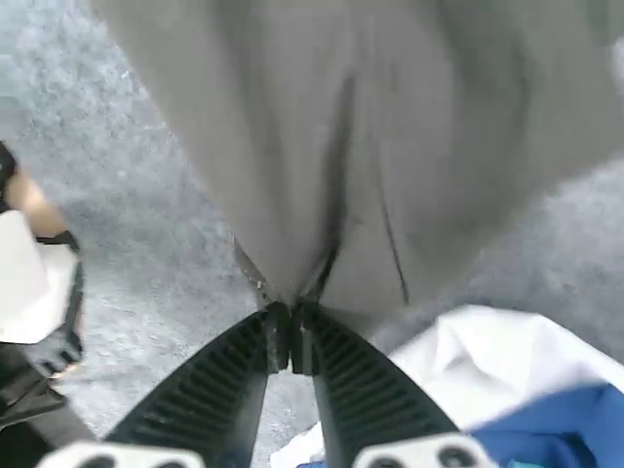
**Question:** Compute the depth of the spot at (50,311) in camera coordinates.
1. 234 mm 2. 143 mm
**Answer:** 1. 234 mm

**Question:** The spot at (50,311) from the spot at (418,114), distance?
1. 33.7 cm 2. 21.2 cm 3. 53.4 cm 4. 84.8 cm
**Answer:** 2. 21.2 cm

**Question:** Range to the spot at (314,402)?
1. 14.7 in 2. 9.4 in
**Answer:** 2. 9.4 in

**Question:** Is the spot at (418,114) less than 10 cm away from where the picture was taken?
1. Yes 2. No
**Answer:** 2. No

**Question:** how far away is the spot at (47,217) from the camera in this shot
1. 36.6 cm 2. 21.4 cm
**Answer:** 2. 21.4 cm

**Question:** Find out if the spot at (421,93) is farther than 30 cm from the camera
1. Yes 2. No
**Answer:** 2. No

